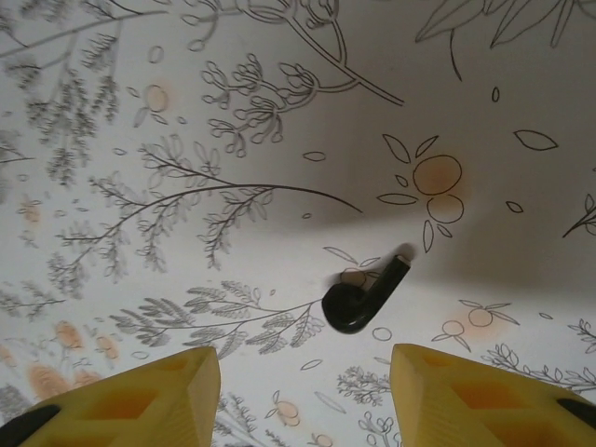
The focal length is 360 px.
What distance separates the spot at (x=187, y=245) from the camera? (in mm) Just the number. 141
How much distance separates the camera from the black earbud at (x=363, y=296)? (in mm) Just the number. 117
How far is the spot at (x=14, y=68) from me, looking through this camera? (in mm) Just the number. 140
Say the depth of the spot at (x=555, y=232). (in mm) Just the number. 94
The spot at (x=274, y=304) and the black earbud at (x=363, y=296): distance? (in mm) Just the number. 36
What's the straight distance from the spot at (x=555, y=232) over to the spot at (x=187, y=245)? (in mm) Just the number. 120
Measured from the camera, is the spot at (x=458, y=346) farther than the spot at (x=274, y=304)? No
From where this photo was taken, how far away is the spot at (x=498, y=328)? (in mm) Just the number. 109
